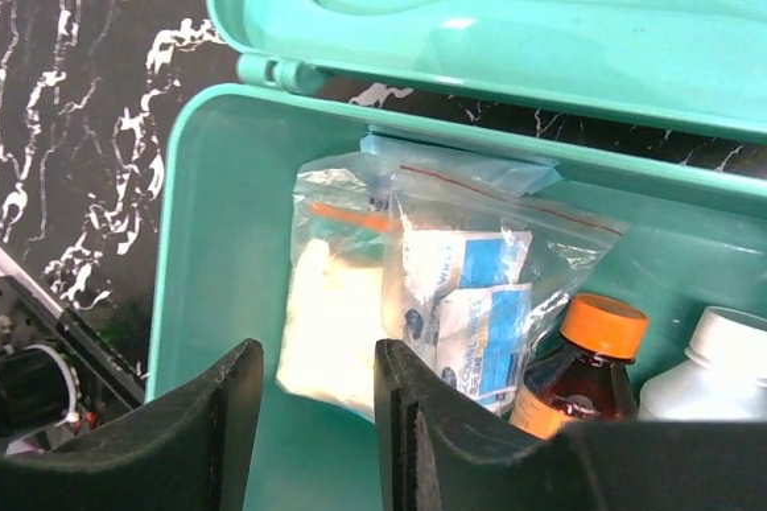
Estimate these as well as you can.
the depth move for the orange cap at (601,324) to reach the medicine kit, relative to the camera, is closer
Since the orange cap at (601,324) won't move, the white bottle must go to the left in the image to meet it.
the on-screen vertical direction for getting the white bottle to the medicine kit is up
